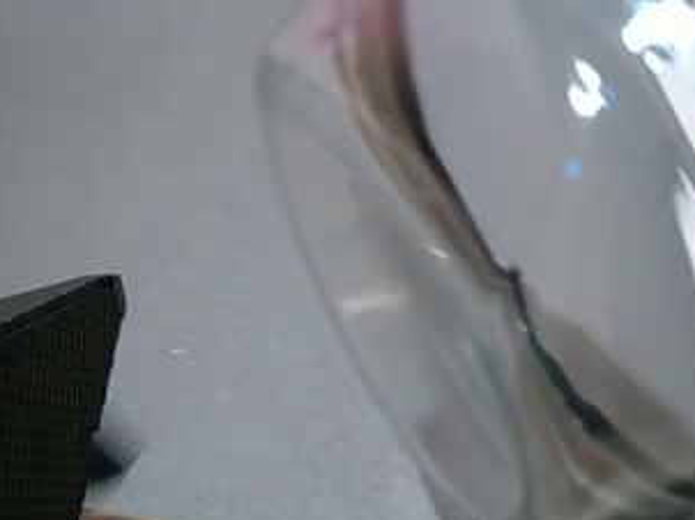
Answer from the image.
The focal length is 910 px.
I want to know how far the surface at 604,5 is from the camera.
A) 22 cm B) 47 cm
A
depth from camera for the surface at 684,251
A) 79 cm B) 41 cm C) 21 cm
C
distance camera the surface at 634,37
A) 21 cm B) 47 cm C) 228 cm D) 103 cm
A
The surface at 650,72 to the surface at 684,251, how far?
A) 4 cm B) 9 cm
A
What is the distance between the camera and the surface at 650,72?
A) 21 cm B) 3 cm C) 11 cm D) 6 cm
A
distance camera the surface at 615,240
A) 23 cm B) 14 cm C) 9 cm
A
what is distance of the surface at 663,231 to the camera
A) 32 cm B) 22 cm C) 47 cm D) 15 cm
B
